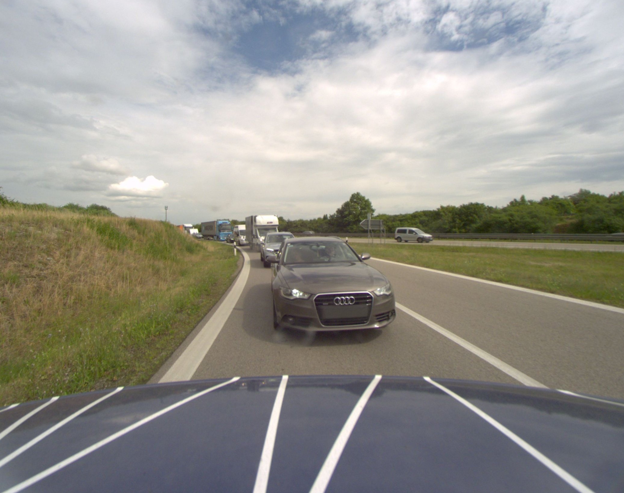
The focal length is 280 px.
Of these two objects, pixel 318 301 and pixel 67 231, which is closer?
pixel 318 301

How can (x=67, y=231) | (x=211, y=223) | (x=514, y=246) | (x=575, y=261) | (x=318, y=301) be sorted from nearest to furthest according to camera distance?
1. (x=318, y=301)
2. (x=67, y=231)
3. (x=575, y=261)
4. (x=514, y=246)
5. (x=211, y=223)

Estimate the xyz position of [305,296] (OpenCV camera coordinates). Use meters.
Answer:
(-0.11, 0.68, 3.78)

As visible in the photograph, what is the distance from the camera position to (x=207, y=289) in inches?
313

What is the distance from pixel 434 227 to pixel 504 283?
5437 cm

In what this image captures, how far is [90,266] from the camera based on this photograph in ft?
28.5

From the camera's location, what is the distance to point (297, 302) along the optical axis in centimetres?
375

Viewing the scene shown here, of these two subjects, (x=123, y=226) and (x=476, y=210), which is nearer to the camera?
(x=123, y=226)

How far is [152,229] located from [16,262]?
13.4 meters

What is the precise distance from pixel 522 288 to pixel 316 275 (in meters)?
6.38

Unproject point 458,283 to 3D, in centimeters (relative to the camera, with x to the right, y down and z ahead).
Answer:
(436, 112, 890)

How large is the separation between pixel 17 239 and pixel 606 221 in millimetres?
59287

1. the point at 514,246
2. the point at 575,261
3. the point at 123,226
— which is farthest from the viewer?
the point at 514,246

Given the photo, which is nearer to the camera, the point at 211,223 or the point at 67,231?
the point at 67,231

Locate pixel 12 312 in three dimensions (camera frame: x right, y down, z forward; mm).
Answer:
(-6286, 1382, 5191)

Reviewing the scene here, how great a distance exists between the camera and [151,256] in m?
12.6

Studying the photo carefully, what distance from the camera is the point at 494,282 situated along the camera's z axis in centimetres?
858

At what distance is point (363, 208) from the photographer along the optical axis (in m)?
79.3

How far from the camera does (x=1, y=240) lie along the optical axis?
22.4 ft

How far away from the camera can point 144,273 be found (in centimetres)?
1069

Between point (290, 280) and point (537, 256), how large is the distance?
2138 centimetres

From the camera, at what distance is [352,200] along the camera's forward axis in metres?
79.6

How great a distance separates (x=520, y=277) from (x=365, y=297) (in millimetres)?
9658
